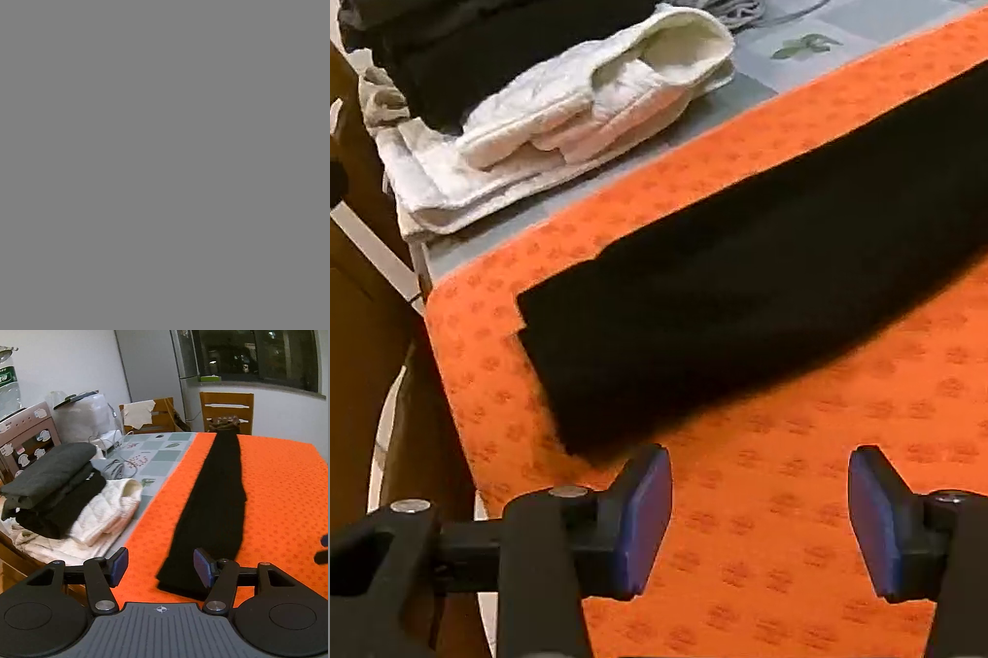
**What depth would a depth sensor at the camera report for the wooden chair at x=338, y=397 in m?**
Approximately 0.515 m

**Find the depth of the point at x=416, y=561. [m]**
Approximately 0.078 m

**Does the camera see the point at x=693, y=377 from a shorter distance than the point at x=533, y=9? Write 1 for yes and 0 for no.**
1

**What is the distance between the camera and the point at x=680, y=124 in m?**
Approximately 0.538 m

